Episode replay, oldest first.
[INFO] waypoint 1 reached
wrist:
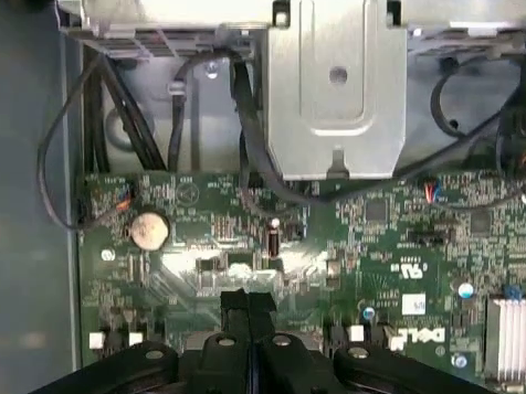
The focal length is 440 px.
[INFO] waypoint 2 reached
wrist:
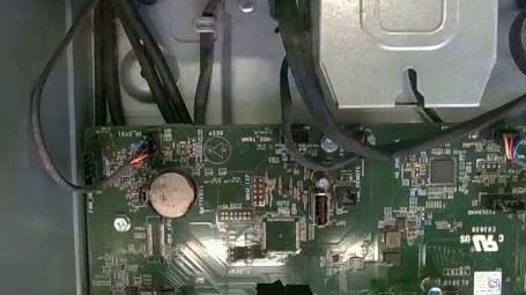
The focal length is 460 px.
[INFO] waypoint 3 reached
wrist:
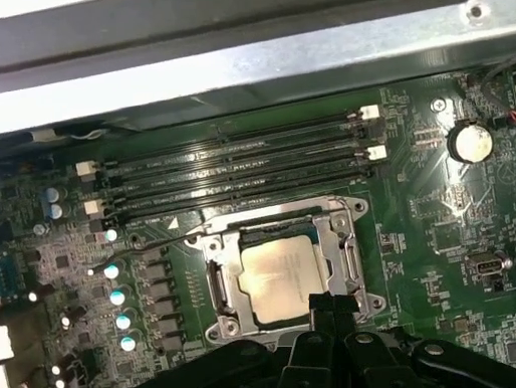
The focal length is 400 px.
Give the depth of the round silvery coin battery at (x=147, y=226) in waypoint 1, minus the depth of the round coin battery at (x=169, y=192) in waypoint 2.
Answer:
3.1 cm
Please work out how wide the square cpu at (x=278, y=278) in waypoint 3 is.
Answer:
roughly 4.5 cm
